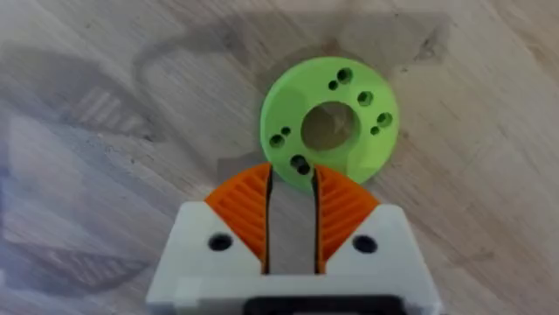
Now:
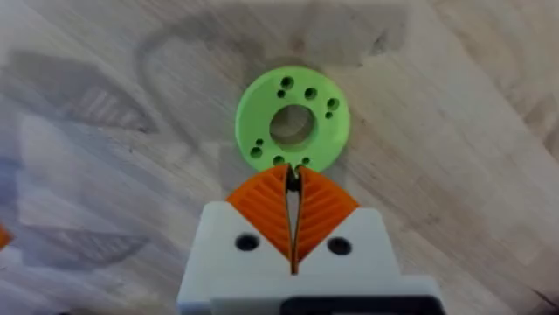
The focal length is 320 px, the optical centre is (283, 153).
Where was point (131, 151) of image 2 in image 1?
[134, 162]
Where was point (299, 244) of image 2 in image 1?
on the gripper
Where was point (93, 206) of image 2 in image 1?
[88, 224]
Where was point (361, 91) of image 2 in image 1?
[404, 100]
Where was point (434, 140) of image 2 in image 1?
[490, 161]
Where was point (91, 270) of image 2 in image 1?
[83, 298]
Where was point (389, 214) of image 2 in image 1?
[432, 248]
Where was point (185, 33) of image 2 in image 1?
[201, 26]
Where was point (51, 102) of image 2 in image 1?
[46, 103]
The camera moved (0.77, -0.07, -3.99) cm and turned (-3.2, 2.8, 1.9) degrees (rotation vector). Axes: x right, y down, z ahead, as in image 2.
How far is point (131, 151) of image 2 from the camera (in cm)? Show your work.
Same point in image 1: (134, 162)
Lens distortion: small
With the camera's turn undone = (134, 162) rotated by (3.2, -2.8, -1.9) degrees = (115, 149)
Disparity in x = 115 - 131 = -16 px
Pixels from centre = 115 - 283 = -168 px
Depth = (focal length * move right - pixels from centre * move ahead) / disparity = (320 * 0.77 - (-168) * (-3.99)) / (-16) = (246.4 - 670.32) / (-16) = -423.92 / (-16) = 26.5 cm
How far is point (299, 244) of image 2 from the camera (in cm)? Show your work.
Same point in image 1: it moves with the camera, so can't triangulate
Estimated depth ~ 14.7 cm
